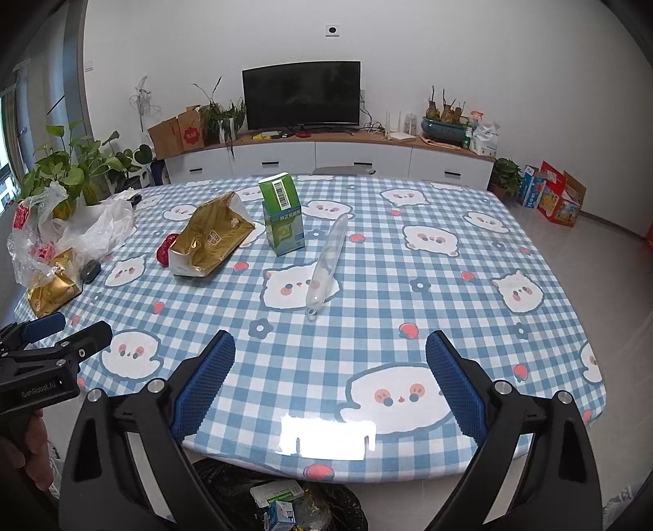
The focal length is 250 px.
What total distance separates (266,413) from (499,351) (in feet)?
0.90

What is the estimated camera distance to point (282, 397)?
0.22 meters

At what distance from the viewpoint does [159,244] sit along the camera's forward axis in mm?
411

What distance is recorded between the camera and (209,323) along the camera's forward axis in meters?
0.28

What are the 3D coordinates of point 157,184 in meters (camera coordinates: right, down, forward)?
(-1.375, -0.639, 1.549)

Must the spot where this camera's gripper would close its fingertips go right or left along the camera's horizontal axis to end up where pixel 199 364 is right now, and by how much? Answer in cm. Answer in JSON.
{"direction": "left", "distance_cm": 5.0}

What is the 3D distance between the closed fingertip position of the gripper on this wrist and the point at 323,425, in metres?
0.13

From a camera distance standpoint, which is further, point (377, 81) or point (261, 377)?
point (377, 81)

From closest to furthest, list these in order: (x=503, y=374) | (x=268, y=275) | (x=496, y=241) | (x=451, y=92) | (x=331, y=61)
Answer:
(x=503, y=374) < (x=268, y=275) < (x=496, y=241) < (x=331, y=61) < (x=451, y=92)

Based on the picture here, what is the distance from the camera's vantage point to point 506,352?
0.25 m

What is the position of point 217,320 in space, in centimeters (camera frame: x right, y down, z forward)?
(-14.5, 6.9, 28.9)

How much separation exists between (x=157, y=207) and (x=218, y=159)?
1.10 m

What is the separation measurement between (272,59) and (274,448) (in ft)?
5.93

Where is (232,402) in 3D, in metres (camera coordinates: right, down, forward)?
(-0.102, 0.138, 0.214)

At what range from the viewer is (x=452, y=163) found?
134.3cm

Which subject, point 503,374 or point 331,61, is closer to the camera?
point 503,374

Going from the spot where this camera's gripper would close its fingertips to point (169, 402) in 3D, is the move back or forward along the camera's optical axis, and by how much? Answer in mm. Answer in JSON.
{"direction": "back", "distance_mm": 70}

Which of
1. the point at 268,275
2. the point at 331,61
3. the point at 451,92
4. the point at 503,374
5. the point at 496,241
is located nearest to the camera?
the point at 503,374

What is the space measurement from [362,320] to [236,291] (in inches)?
6.81

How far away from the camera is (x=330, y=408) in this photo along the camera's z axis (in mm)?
215

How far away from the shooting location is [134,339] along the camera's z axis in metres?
0.25

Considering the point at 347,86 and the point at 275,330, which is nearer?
the point at 275,330

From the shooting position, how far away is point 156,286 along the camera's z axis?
12.99 inches

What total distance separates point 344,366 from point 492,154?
5.403ft

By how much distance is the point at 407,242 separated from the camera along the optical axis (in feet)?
1.33

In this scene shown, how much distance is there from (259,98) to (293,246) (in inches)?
55.74

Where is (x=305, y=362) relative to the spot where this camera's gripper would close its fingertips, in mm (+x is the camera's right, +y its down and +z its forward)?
(-31, 66, 124)
